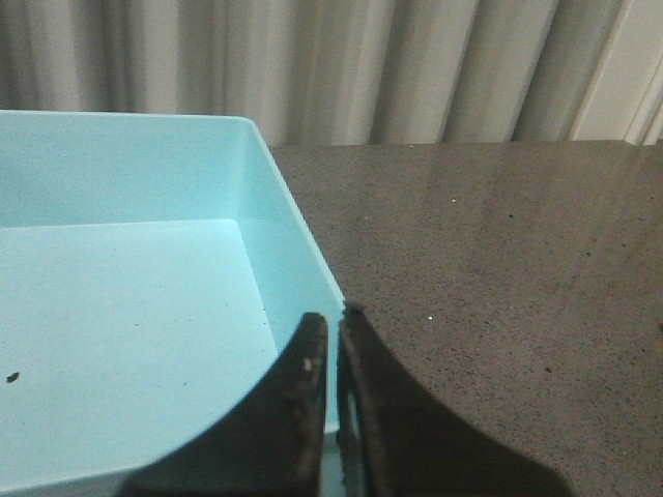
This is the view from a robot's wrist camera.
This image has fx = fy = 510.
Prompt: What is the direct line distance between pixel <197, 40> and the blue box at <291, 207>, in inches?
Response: Close to 13.5 in.

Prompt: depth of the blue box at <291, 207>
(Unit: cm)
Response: It's 31.1 cm away.

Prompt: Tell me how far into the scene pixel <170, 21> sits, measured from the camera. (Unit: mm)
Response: Close to 550 mm.

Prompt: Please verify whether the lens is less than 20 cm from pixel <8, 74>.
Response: no

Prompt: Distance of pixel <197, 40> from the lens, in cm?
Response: Pixel <197, 40> sits about 56.7 cm away.

